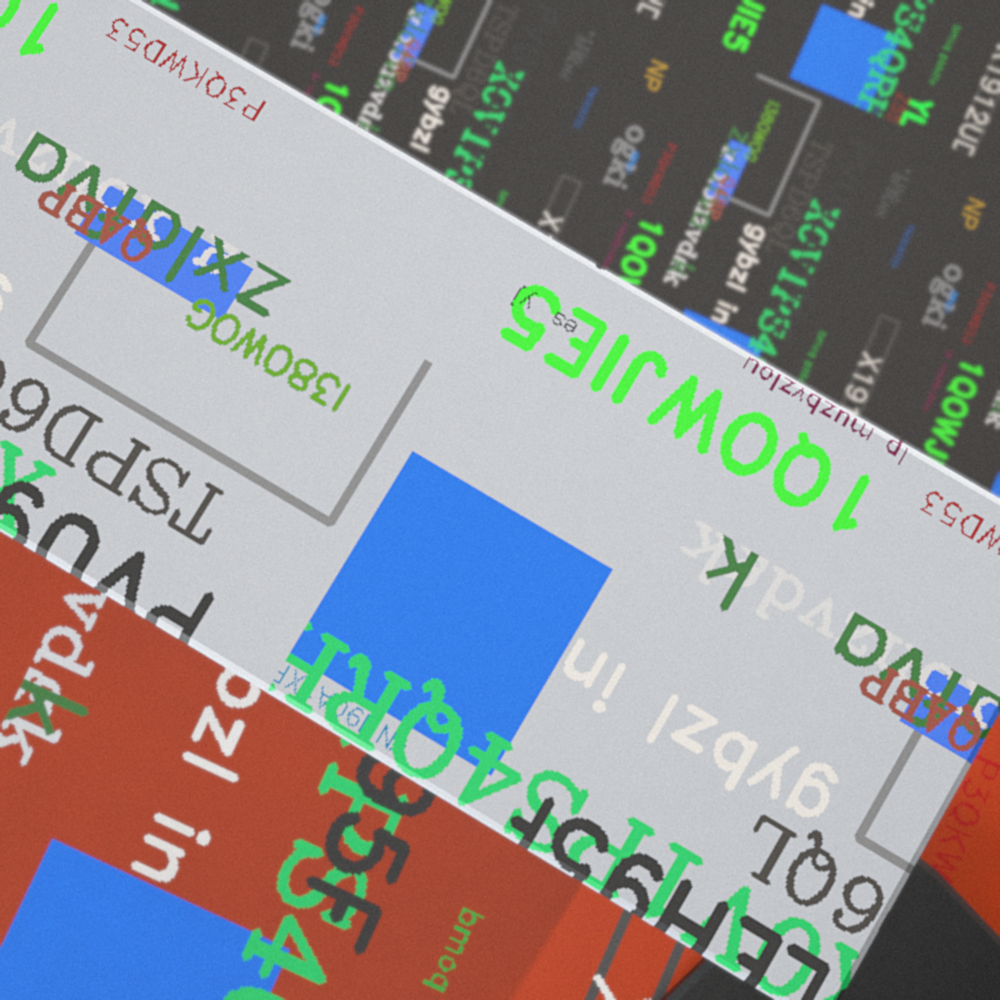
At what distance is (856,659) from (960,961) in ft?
1.038

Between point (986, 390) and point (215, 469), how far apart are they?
3.540 feet

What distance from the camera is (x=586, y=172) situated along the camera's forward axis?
3.979ft

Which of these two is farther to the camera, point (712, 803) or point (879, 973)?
point (879, 973)

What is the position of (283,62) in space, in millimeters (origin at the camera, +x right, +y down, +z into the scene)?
(-151, -306, 1222)

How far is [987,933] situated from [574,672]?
326 mm

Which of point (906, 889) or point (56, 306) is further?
point (906, 889)

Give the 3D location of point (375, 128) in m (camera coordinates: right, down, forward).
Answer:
(-0.087, -0.258, 1.217)

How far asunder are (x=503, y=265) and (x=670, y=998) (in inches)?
12.79

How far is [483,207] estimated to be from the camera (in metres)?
0.184

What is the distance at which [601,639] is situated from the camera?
179mm

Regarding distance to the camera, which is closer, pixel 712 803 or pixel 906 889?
pixel 712 803

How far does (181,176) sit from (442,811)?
12.52 inches

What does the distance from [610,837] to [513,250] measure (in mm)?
61

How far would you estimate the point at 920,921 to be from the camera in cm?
46.5

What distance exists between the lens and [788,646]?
0.179 meters

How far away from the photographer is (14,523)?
180 millimetres

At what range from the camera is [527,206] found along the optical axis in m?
1.210

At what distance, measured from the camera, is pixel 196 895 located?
476 millimetres

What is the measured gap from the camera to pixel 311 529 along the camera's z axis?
7.09 inches

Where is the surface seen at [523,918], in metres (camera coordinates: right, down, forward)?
(0.006, 0.114, 0.475)
